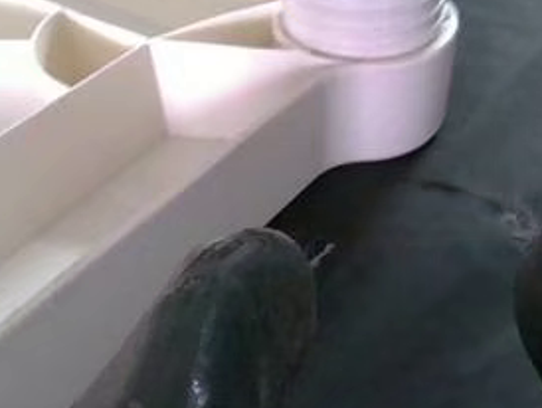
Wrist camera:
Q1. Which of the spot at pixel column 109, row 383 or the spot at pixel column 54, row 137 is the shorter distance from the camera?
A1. The nearer one is the spot at pixel column 109, row 383.

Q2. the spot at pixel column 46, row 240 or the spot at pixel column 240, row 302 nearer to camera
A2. The spot at pixel column 240, row 302 is in front.

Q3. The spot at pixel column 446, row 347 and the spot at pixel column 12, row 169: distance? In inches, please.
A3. Approximately 4.7 inches.

